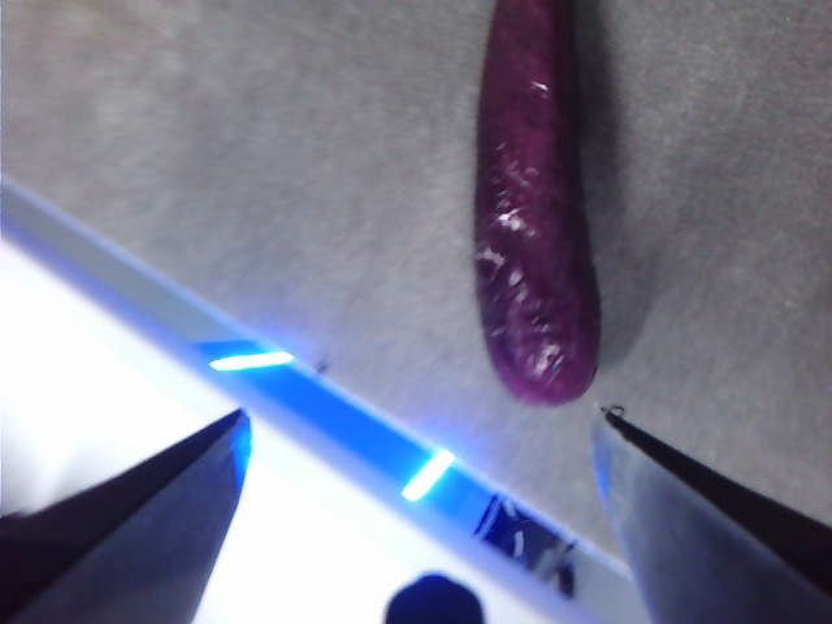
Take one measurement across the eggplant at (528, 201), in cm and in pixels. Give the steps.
Real span ~ 3.3 cm
Endpoints: (476, 206), (581, 197)
Apparent span = sqrt((581 - 476)**2 + (206 - 197)**2) = 105 px
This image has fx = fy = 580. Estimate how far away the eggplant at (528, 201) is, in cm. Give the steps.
Depth = focal length * real span / apparent span = 580 * 3.3 / 105 = 18.2 cm
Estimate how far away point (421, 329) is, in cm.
24.1
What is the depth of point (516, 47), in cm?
18.9
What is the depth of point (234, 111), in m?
0.262
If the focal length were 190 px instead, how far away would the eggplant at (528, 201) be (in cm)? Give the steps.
Depth = focal length * real span / apparent span = 190 * 3.3 / 105 = 6.0 cm
